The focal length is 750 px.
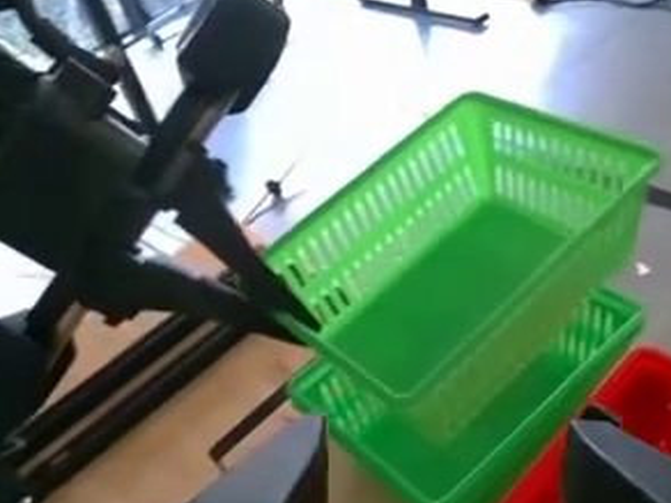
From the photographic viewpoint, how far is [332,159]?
2.805 metres

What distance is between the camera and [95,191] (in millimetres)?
283

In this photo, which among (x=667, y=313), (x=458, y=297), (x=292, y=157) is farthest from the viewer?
(x=292, y=157)

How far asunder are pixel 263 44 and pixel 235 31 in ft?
0.040

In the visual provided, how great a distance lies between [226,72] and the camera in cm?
29.9

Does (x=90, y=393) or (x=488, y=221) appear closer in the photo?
(x=488, y=221)

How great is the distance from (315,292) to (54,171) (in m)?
0.125

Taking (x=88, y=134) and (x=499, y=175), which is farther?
(x=499, y=175)

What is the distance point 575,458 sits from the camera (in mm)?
94

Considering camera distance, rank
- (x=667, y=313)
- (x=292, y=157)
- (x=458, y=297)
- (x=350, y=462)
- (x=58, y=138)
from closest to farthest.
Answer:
(x=58, y=138), (x=458, y=297), (x=350, y=462), (x=667, y=313), (x=292, y=157)

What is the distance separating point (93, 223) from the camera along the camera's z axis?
0.284 meters

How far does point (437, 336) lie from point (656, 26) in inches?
123.52

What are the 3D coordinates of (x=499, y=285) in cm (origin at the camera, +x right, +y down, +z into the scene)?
(7.9, 1.7, 35.2)

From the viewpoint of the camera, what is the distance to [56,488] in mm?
655

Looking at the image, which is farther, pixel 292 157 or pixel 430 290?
pixel 292 157

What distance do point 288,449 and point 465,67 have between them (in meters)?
3.206

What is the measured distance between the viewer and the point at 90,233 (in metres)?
0.285

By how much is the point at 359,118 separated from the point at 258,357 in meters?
2.380

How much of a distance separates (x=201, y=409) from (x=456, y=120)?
42.6cm

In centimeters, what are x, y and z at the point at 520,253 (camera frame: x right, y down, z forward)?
(9.1, 0.2, 36.2)

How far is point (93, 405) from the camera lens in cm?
70.8

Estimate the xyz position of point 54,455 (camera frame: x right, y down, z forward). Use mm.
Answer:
(-252, 185, 668)

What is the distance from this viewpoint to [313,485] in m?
0.084
